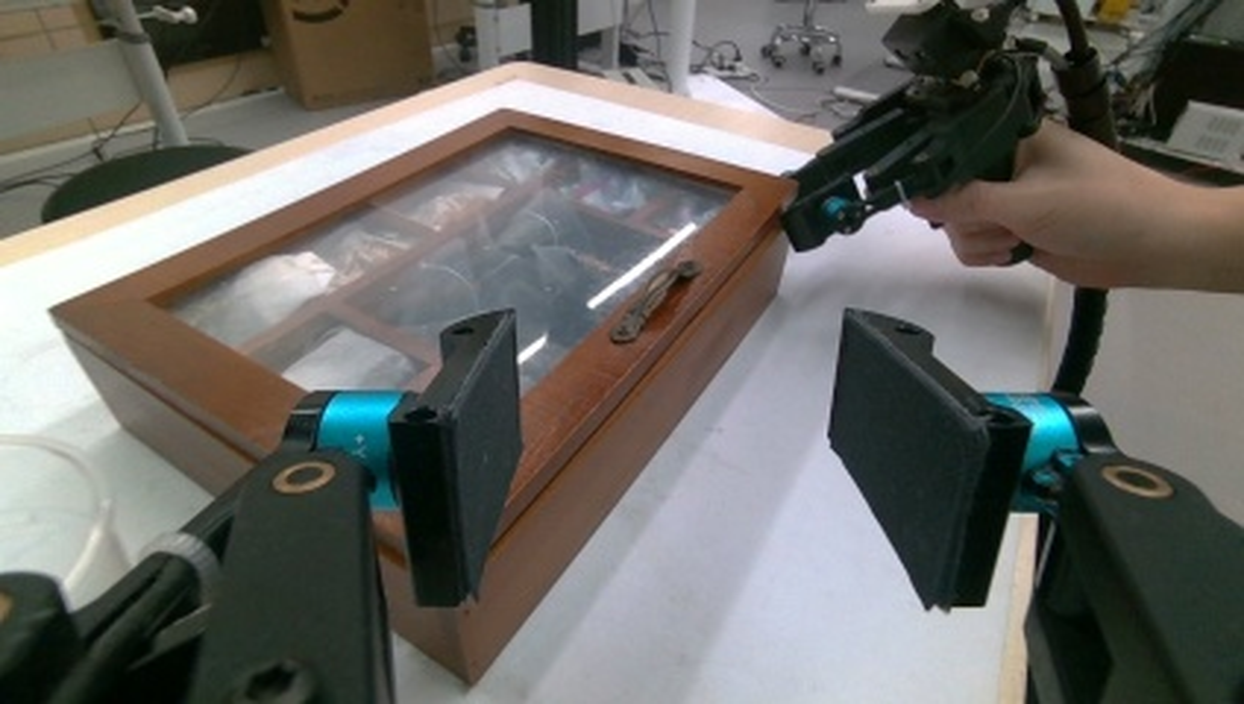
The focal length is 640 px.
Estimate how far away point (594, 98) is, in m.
0.619
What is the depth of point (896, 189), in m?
0.300
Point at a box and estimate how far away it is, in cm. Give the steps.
Position in the image: (350, 48)
Endpoints: (274, 54), (429, 54)
Apparent span = 429 - 274 = 155 px
Physical span ≈ 56.9 cm
Distance from the camera = focal length × physical span / apparent span = 640 × 56.9 / 155 = 234.9 cm
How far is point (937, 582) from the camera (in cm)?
8.0
